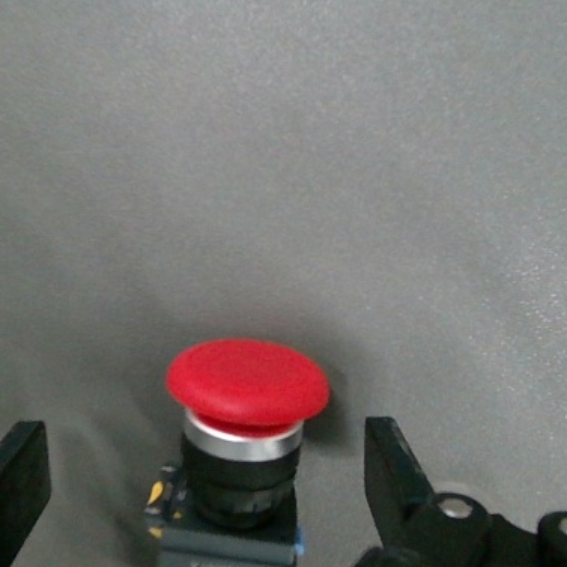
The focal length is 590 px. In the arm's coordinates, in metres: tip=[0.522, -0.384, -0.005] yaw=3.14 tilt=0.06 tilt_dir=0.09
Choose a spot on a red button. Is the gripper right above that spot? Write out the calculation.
Red button: pixel (244, 438)
Where the gripper would land: (208, 461)
Gap right in the image ≈ 0.013 m
Gap up in the image ≈ 0.022 m
Image right, in the arm's axes = (cos(yaw), sin(yaw)) = (cos(3.14), sin(3.14)) = (-1.000, 0.002)
Image up, in the arm's axes = (-sin(yaw), cos(yaw)) = (-0.002, -1.000)
Move = gap right × image right + gap up × image up = 0.013 × (-1.000, 0.002) + 0.022 × (-0.002, -1.000) = (-0.013, -0.022) m
Target = tip + move = (0.522, -0.384) + (-0.013, -0.022) = (0.509, -0.406) m
Distance to move = √((-0.013)² + (-0.022)²) = 0.026 m
Lined up (within 0.02 m)? 0.026 ≥ 0.02, so no
